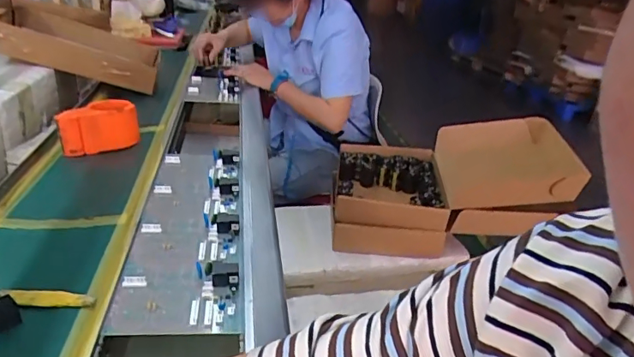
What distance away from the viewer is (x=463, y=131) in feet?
4.18

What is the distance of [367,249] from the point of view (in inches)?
42.41

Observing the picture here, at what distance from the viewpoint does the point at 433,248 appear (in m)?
1.08

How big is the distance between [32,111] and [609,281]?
111.7 centimetres

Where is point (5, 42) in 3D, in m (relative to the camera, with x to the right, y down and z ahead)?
(-0.687, -0.299, 1.086)

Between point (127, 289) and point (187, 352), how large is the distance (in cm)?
12.1

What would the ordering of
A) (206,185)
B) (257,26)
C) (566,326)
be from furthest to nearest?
(257,26)
(206,185)
(566,326)

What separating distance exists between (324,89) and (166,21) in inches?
30.26

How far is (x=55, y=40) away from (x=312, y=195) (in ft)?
2.52

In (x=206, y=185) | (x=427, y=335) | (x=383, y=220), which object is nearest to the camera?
(x=427, y=335)

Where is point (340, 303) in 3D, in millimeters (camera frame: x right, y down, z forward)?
(44, 233, 911)

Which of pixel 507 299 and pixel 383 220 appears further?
pixel 383 220

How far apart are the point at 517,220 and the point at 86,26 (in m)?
1.17

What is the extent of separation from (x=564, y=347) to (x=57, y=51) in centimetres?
128.5

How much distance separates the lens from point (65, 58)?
1195mm

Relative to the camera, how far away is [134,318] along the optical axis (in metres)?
0.51

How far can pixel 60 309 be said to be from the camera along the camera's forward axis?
50.5cm

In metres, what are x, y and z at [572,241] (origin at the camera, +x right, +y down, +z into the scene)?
(0.120, 0.030, 0.237)

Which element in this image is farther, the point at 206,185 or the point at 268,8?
the point at 268,8

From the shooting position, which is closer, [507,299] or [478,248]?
[507,299]

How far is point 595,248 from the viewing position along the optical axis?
228 mm

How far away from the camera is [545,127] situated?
4.009 feet

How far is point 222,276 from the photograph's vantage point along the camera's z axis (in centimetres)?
58.2
